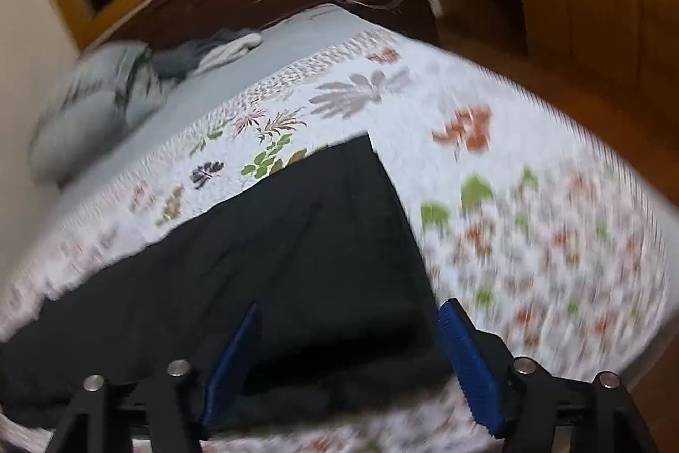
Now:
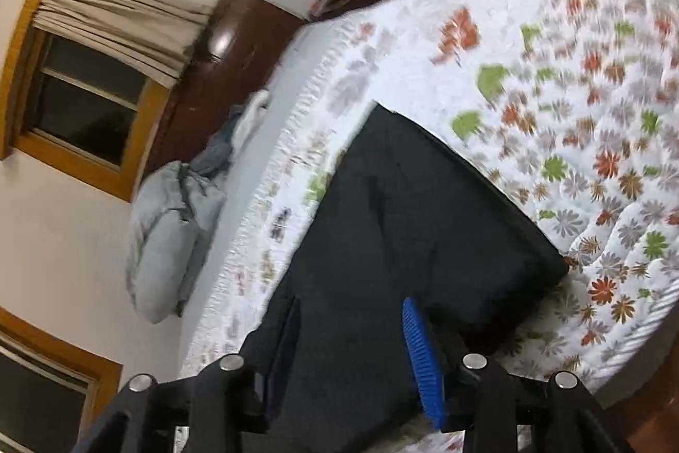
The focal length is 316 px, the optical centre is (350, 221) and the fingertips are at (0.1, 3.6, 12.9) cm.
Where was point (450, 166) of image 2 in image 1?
[397, 234]
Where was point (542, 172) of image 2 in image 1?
[473, 296]
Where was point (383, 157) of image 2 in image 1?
[341, 185]
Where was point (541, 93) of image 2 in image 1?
[509, 237]
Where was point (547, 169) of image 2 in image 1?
[478, 296]
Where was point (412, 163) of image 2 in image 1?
[365, 210]
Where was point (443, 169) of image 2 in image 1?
[390, 233]
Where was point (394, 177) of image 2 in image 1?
[340, 208]
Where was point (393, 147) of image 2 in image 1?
[356, 184]
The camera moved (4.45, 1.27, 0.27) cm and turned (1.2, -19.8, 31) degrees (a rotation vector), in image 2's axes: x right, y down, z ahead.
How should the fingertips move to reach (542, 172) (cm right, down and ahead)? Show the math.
In image 1: (473, 296)
Lens distortion: too large to triangulate
Depth by eye ≈ 13.9 cm
Right of the camera ≈ 9.9 cm
Down from the camera ≈ -2.5 cm
Offset = (right, down, depth) - fingertips = (9.9, -2.5, 13.9) - (0.1, 3.6, 12.9) = (9.8, -6.1, 1.0) cm
Would closing now pinch that exact spot? no
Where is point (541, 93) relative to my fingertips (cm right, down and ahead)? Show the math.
In image 1: (509, 237)
Lens distortion: too large to triangulate
Depth by eye ≈ 14.4 cm
Right of the camera ≈ 10.9 cm
Down from the camera ≈ -7.2 cm
Offset = (right, down, depth) - fingertips = (10.9, -7.2, 14.4) - (0.1, 3.6, 12.9) = (10.8, -10.8, 1.5) cm
Would closing now pinch that exact spot? no
